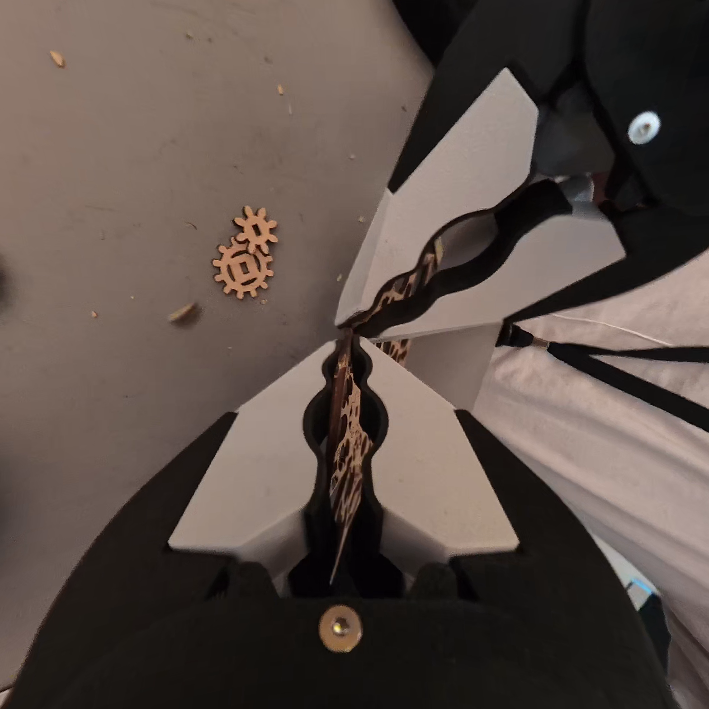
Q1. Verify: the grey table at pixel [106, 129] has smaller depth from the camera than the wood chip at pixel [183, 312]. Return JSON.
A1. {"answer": true}

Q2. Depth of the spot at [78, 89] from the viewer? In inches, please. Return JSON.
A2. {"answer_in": 5.0}

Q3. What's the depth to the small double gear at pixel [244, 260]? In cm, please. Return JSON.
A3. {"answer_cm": 17.5}

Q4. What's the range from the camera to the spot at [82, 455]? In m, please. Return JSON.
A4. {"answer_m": 0.166}

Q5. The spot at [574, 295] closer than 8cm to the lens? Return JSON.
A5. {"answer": false}

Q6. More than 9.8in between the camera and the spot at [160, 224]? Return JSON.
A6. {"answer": false}

